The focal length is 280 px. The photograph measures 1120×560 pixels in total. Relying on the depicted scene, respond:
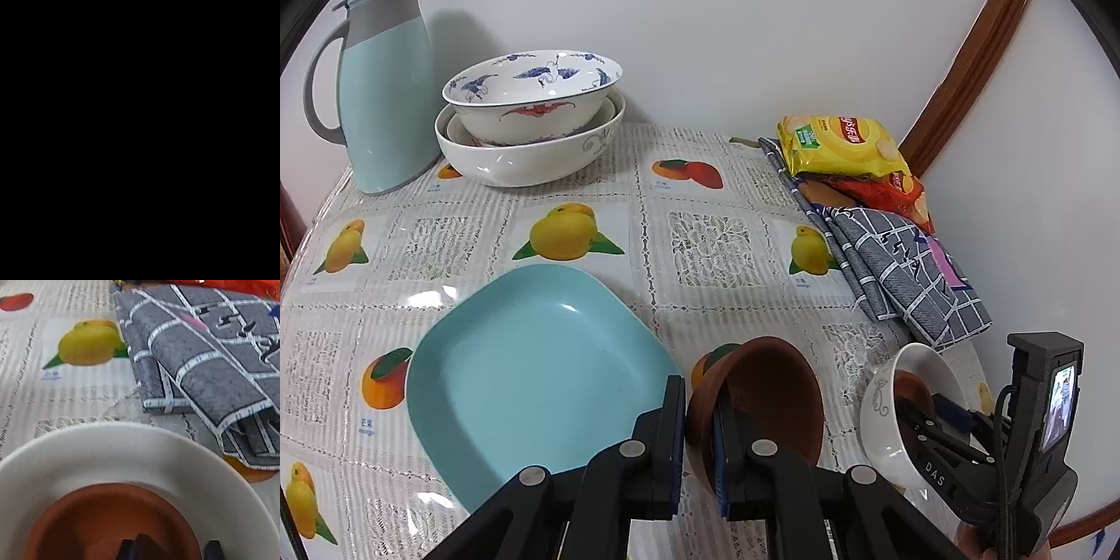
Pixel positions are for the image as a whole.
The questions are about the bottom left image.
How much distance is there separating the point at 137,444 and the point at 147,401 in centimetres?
6.6

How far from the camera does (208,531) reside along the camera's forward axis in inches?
4.20

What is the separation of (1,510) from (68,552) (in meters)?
0.036

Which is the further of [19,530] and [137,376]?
[137,376]

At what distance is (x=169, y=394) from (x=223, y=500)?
89mm

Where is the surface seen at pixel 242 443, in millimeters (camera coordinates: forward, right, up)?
(158, 62, -13)

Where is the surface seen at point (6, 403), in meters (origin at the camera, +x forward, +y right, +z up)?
(0.191, -0.100, 0.016)

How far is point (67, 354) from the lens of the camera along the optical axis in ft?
0.754

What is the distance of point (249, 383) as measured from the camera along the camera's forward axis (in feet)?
0.438

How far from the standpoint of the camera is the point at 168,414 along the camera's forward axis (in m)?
0.186

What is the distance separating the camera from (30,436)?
17.1 cm

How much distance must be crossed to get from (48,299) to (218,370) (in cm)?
25.6

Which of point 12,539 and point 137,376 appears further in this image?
point 137,376

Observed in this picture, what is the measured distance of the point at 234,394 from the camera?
126mm

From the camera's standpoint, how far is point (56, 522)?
0.104 metres

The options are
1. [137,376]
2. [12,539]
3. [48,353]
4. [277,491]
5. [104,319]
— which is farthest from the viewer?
[104,319]

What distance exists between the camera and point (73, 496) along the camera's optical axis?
10.9 cm
